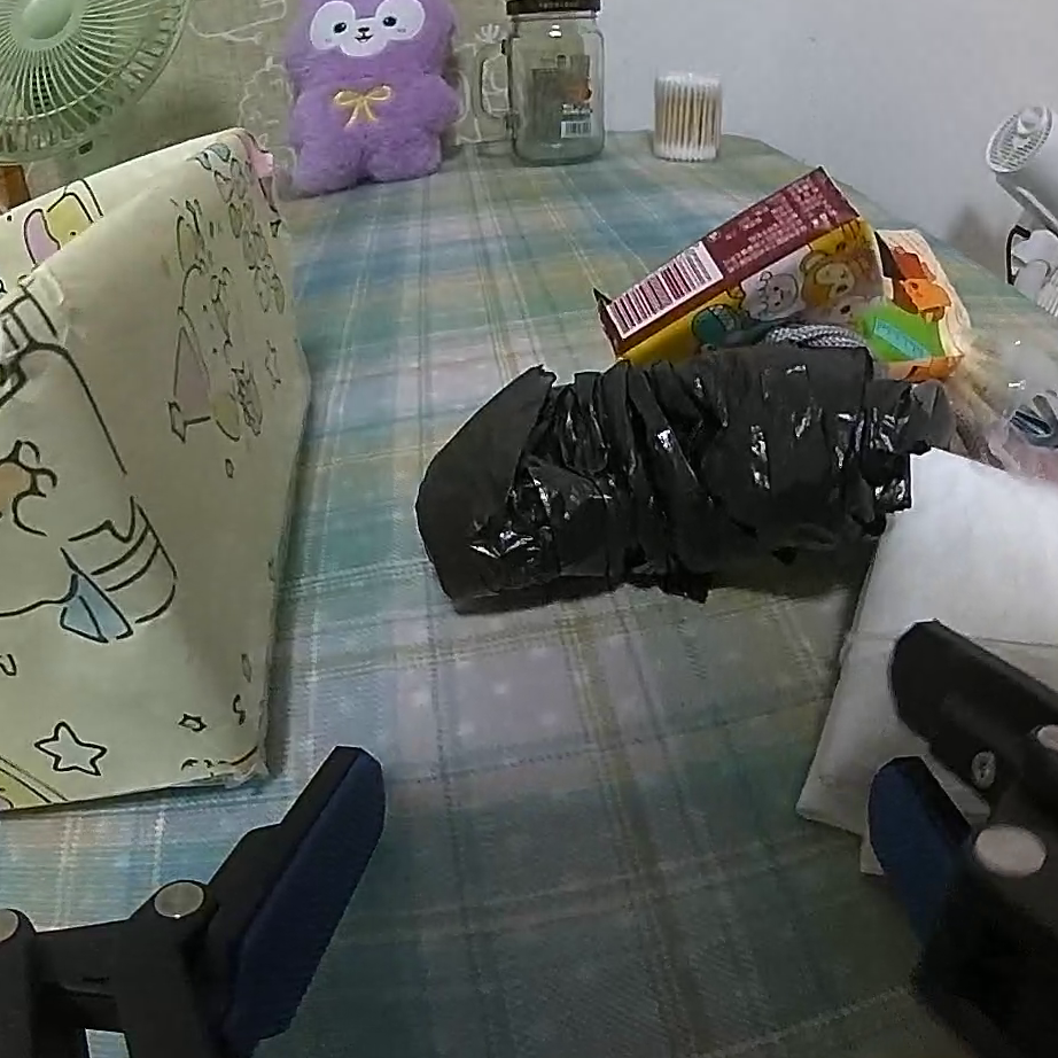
Q1. To grasp the crumpled black plastic bag, what opening width is needed?
A1. Approx. 53 mm

Q2. closer to camera: the purple plush or the crumpled black plastic bag?
A2. The crumpled black plastic bag

